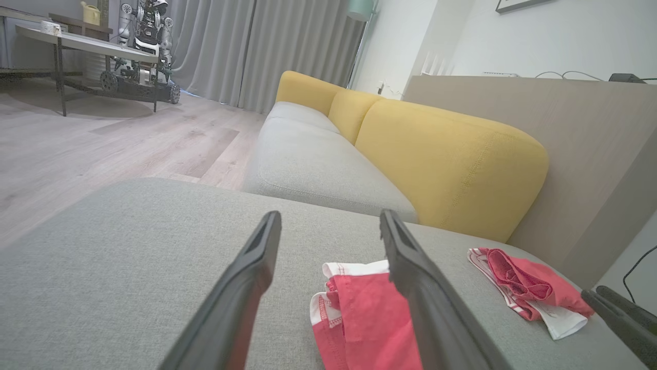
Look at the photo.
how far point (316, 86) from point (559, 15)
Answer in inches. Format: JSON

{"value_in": 83.8}

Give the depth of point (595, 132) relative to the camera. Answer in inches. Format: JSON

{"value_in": 27.1}

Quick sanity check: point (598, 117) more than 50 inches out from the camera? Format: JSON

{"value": false}

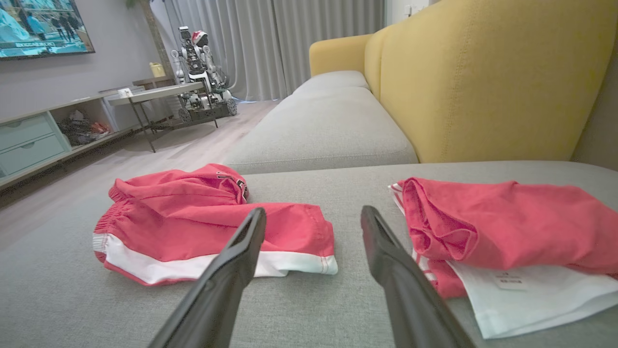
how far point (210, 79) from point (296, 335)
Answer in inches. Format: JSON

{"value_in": 125.1}

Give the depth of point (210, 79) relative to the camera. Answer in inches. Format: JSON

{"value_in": 109.2}

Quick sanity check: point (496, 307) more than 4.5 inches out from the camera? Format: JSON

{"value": true}

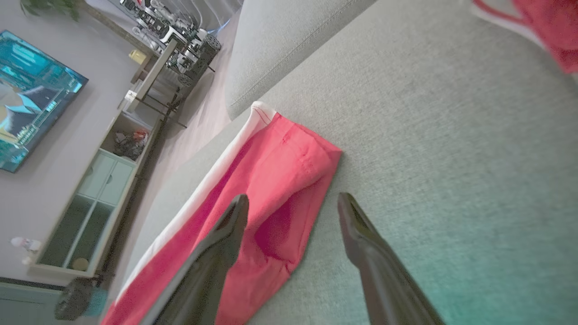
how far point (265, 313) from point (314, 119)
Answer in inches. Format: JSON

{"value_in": 6.6}

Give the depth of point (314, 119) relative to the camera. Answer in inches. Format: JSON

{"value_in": 8.2}

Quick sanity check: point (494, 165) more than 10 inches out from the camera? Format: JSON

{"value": false}

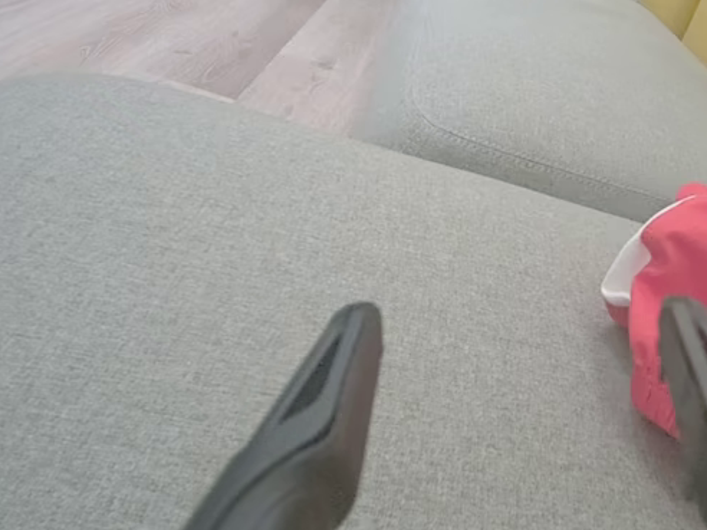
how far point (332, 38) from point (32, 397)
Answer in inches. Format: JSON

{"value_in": 66.4}

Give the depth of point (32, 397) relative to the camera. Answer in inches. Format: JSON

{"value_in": 10.1}

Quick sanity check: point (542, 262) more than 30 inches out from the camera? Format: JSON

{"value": false}

